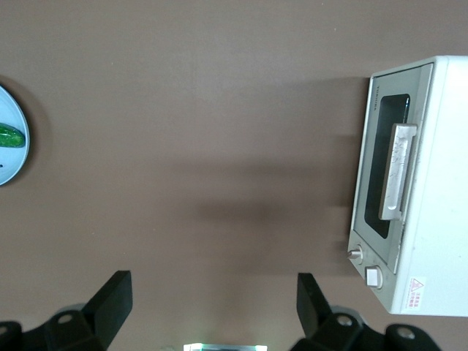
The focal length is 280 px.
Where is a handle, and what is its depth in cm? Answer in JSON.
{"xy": [404, 133], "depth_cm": 36.8}
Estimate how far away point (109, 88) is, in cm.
53.9
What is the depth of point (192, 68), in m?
0.53
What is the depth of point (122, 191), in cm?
58.5
